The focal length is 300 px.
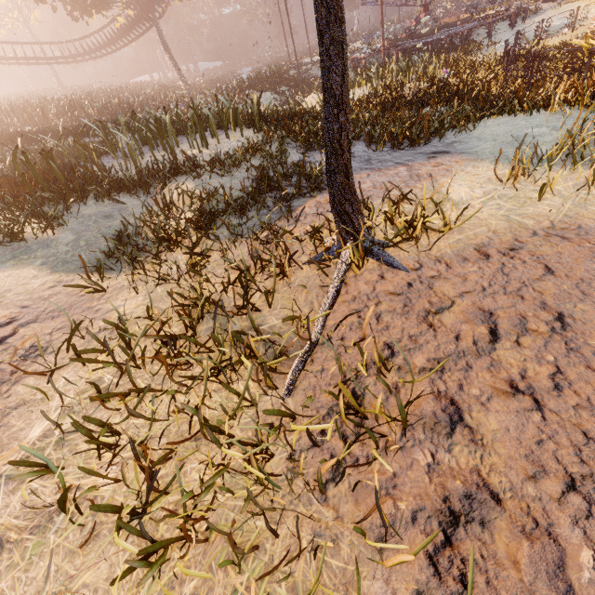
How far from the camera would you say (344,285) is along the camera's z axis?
2828 millimetres

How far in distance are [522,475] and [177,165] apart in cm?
679

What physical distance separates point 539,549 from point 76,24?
87285 millimetres

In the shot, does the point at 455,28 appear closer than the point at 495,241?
No

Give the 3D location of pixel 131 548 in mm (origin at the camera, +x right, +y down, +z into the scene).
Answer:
(-670, 1012, 1201)

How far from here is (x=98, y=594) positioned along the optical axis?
1.37 meters

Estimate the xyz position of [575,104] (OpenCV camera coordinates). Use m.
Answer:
(4.55, -3.16, 4.88)

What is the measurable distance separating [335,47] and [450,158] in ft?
10.6

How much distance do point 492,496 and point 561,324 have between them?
131cm

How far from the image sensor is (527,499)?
4.60 feet

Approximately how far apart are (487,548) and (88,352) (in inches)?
108

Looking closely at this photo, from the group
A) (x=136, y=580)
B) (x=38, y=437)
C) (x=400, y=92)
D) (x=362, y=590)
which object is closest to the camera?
(x=362, y=590)

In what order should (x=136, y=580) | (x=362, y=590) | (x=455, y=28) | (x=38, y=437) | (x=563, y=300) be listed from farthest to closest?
(x=455, y=28) → (x=563, y=300) → (x=38, y=437) → (x=136, y=580) → (x=362, y=590)

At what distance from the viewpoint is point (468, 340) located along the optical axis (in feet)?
6.92

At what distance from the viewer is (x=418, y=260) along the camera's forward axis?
2881 mm

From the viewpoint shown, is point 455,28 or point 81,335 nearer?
point 81,335

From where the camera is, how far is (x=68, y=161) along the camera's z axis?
6965 millimetres

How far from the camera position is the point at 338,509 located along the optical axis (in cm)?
151

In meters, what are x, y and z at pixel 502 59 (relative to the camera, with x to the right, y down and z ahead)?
(9.08, -10.52, 13.17)

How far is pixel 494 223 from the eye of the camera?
3.04 meters

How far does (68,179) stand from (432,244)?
6.78 m

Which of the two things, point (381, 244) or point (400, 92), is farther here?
point (400, 92)

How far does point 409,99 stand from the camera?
10.3m
